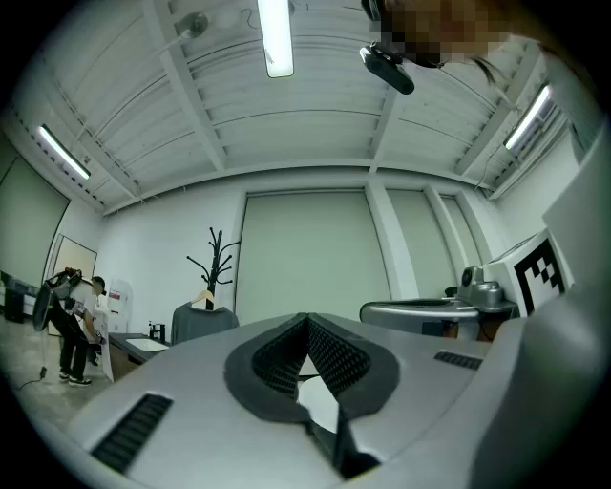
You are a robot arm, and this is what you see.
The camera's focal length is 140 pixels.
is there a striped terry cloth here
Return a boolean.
false
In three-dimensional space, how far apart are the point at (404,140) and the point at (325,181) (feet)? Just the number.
4.0
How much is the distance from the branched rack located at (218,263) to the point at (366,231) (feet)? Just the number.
5.0
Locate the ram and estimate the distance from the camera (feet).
not in the image
